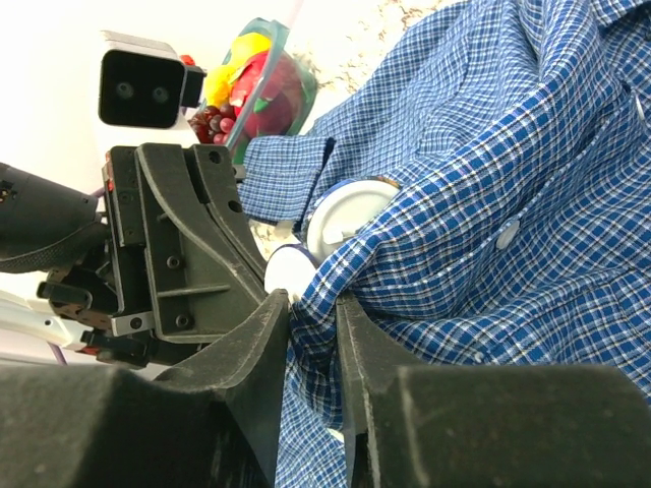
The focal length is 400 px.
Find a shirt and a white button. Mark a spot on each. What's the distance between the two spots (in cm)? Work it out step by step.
Shirt: pixel (444, 124), depth ≈ 28.4 cm
White button: pixel (507, 236), depth ≈ 15.8 cm
Difference across the image ≈ 8.4 cm
Depth difference = 28.4 − 15.8 = 12.6 cm
Distance = √(difference across the image² + depth difference²) = √(8.4² + 12.6²) = 15.1 cm
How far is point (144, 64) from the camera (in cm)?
20.1
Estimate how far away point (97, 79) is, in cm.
19.7
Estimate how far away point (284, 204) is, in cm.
44.1
